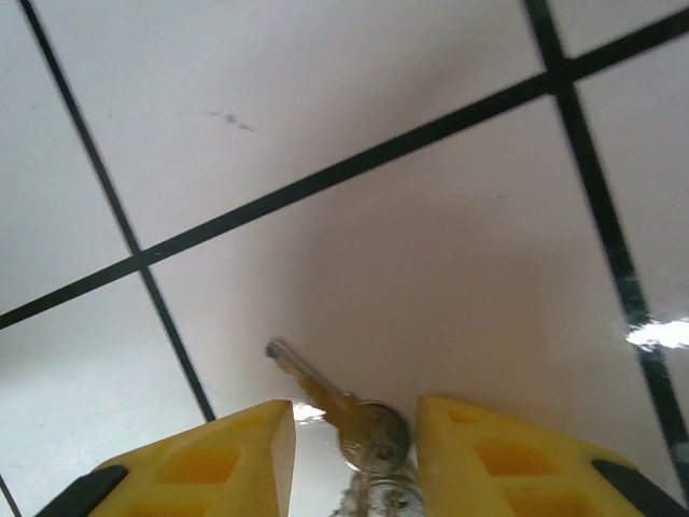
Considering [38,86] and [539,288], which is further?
[38,86]

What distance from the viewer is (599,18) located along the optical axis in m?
0.07

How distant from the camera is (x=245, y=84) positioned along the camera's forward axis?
88 mm

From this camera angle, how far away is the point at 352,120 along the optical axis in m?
0.08

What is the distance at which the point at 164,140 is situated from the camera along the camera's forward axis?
0.317 ft

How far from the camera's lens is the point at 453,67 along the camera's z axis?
75 millimetres

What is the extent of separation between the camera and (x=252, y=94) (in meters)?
0.09

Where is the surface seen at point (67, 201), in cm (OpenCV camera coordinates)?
(-7.2, -1.6, 11.0)

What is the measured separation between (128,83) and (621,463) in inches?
4.70

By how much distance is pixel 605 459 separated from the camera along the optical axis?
0.06 metres

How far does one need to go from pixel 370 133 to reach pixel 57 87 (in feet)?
0.26

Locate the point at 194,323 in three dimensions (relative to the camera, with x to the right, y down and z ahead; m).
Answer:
(-0.037, 0.015, 0.106)

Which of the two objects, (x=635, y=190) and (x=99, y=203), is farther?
(x=99, y=203)

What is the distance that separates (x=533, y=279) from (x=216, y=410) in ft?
0.27

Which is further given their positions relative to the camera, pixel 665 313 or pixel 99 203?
pixel 99 203

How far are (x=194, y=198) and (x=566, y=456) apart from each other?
3.47 inches

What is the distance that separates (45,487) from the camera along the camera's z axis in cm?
14.2

